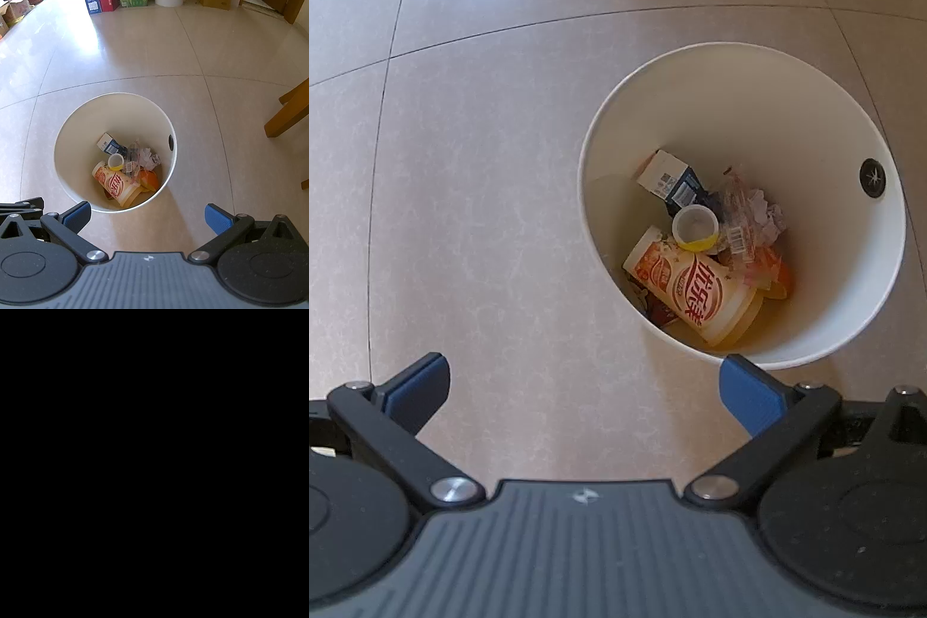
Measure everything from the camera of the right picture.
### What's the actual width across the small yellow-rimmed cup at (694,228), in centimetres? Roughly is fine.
5 cm

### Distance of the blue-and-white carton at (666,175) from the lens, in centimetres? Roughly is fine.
42 cm

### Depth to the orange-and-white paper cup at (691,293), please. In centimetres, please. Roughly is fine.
42 cm

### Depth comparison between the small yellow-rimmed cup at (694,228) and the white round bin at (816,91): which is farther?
the small yellow-rimmed cup

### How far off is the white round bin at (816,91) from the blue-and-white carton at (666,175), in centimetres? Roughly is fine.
17 cm

